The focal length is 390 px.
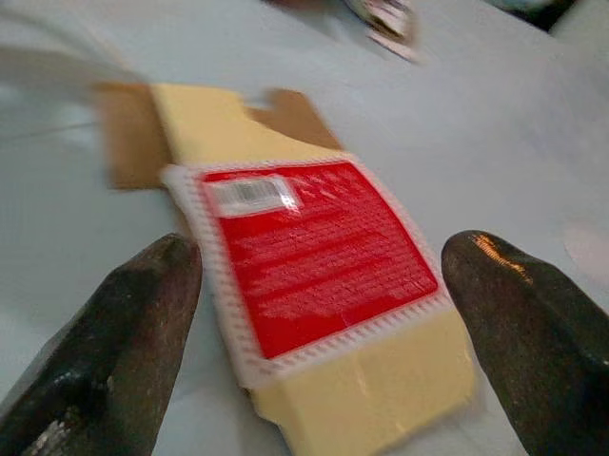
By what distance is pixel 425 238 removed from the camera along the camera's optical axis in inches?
7.24

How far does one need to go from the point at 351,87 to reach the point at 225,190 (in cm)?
14.8

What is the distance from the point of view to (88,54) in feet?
0.646

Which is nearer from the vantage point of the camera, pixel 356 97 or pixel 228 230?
pixel 228 230

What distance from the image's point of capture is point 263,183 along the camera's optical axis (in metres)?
0.167

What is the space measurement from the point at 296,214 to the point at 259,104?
0.082 metres

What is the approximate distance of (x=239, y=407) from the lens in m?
0.116

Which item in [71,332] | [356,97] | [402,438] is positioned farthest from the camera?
[356,97]

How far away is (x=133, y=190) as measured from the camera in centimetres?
15.2

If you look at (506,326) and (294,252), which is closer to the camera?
(506,326)

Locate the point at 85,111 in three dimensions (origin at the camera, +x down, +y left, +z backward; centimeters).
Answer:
(-4.8, 9.4, -17.2)

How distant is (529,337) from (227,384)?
0.279ft

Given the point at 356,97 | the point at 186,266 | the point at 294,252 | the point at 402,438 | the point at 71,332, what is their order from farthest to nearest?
the point at 356,97
the point at 294,252
the point at 402,438
the point at 186,266
the point at 71,332

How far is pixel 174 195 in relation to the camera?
153 millimetres

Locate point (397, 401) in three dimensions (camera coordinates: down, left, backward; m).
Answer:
(0.061, -0.033, -0.130)

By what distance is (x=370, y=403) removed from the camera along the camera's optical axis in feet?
0.414

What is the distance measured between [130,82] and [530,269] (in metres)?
0.191

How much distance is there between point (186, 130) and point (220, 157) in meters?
0.022

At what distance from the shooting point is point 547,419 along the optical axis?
2.59 inches

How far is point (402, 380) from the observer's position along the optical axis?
13.4 cm

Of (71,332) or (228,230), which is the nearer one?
(71,332)

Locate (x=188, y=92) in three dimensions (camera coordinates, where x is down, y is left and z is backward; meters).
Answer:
(-0.064, 0.055, -0.195)
